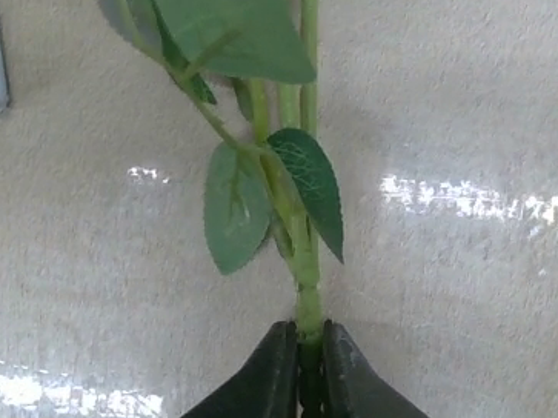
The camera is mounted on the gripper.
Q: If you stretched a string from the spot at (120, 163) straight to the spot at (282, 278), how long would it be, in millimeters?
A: I get 49 millimeters.
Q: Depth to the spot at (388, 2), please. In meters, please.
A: It's about 0.147 meters away.
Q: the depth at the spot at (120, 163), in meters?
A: Roughly 0.152 meters from the viewpoint.
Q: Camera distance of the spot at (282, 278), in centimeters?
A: I'd estimate 15.0 centimeters.
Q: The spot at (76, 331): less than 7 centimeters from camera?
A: No.
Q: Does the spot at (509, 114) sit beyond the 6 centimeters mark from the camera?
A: Yes.
